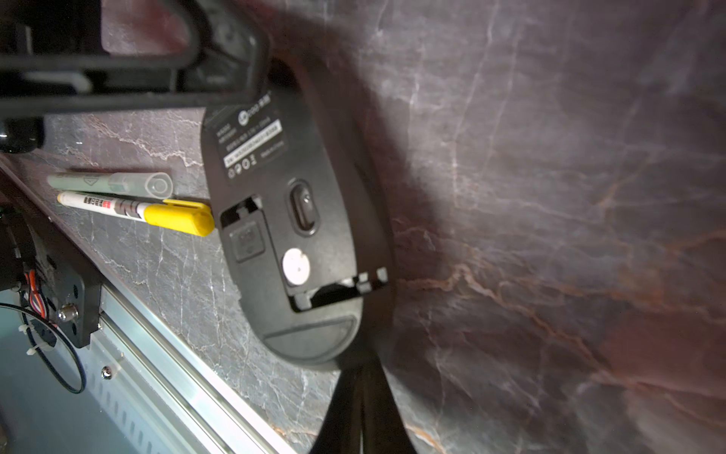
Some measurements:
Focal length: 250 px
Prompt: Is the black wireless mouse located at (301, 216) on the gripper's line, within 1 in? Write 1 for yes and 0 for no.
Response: 0

